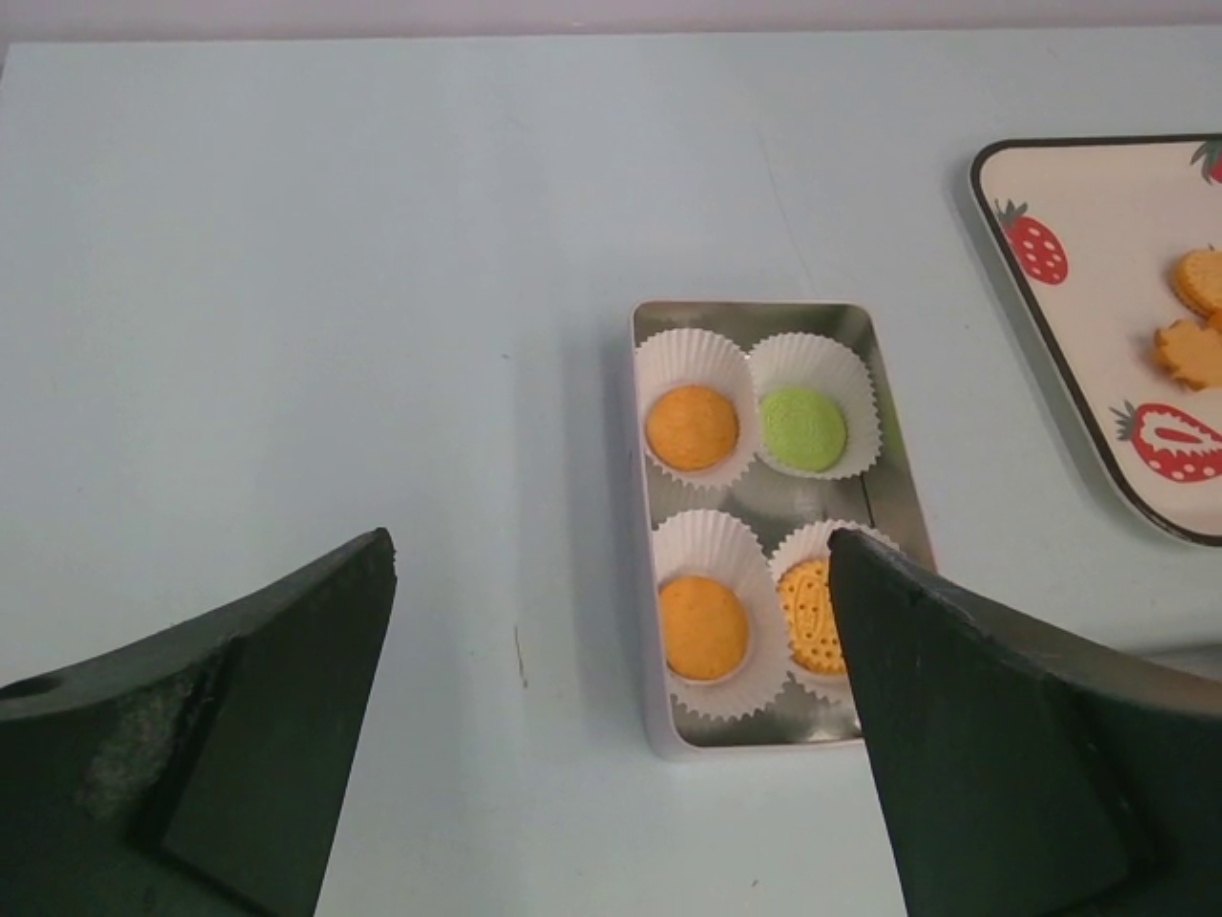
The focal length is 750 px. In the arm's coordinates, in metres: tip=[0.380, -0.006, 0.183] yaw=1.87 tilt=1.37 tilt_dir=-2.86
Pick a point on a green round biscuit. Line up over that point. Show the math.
Green round biscuit: at (804, 421)
Spot straight below the gripper: (576, 708)
Error right in the picture: about 0.105 m
Error up in the picture: about 0.130 m
Picture right, in the arm's axes = (cos(yaw), sin(yaw)) = (cos(1.87), sin(1.87)) = (-0.295, 0.956)
Picture up, in the arm's axes = (-sin(yaw), cos(yaw)) = (-0.956, -0.295)
Move = error right * picture right + error up * picture up = 0.105 * (-0.295, 0.956) + 0.130 * (-0.956, -0.295) = (-0.155, 0.062) m
Target = tip + move = (0.380, -0.006) + (-0.155, 0.062) = (0.225, 0.056) m
Length of the move = sqrt((-0.155)^2 + 0.062^2) = 0.167 m
Already lined up (within 0.02 m)? 0.167 >= 0.02, so no
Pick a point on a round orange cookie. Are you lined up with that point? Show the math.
Round orange cookie: at (707, 629)
Spot straight below the gripper: (576, 708)
Error right in the picture: about 0.053 m
Error up in the picture: about 0.031 m
Picture right, in the arm's axes = (cos(yaw), sin(yaw)) = (cos(1.87), sin(1.87)) = (-0.295, 0.956)
Picture up, in the arm's axes = (-sin(yaw), cos(yaw)) = (-0.956, -0.295)
Move = error right * picture right + error up * picture up = 0.053 * (-0.295, 0.956) + 0.031 * (-0.956, -0.295) = (-0.045, 0.042) m
Target = tip + move = (0.380, -0.006) + (-0.045, 0.042) = (0.335, 0.036) m
Length of the move = sqrt((-0.045)^2 + 0.042^2) = 0.062 m
Lined up (within 0.02 m)? 0.062 >= 0.02, so no
